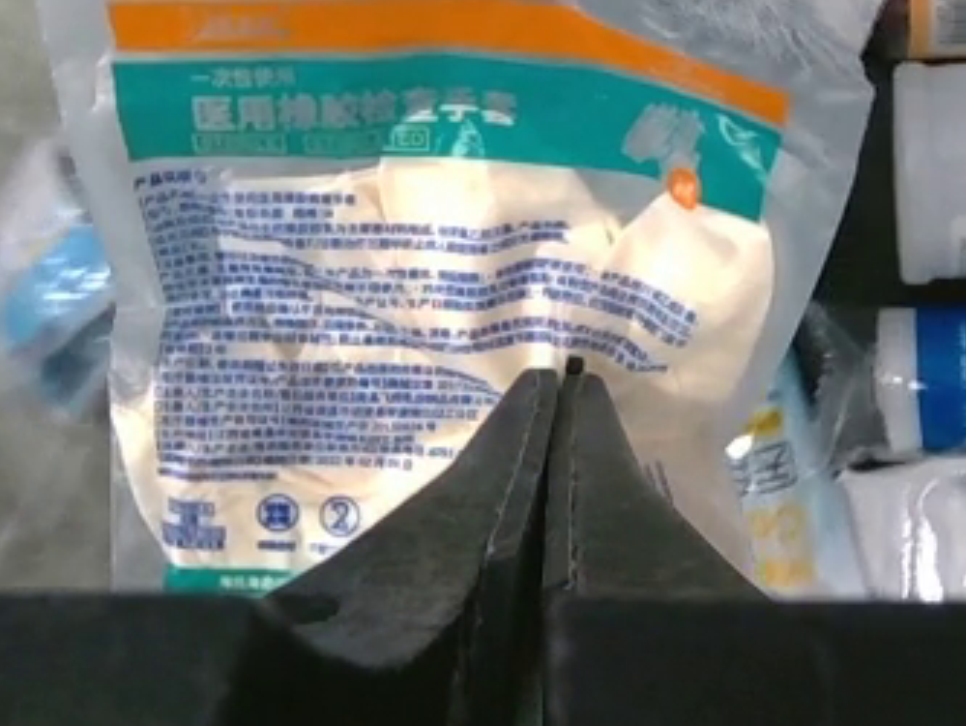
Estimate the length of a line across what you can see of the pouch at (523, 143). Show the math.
True size ≈ 9.6 cm
Endpoints: (73, 166), (861, 127)
Size in the image = √((861 − 73)² + (166 − 127)²) = 789 px
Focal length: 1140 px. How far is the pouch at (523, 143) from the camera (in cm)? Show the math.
Depth = focal length × true size / size in the image = 1140 × 9.6 / 789 = 13.9 cm
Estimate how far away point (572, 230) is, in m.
0.142
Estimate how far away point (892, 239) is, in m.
0.252
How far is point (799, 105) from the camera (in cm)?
14.1
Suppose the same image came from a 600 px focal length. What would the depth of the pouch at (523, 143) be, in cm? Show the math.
Depth = focal length × true size / size in the image = 600 × 9.6 / 789 = 7.3 cm
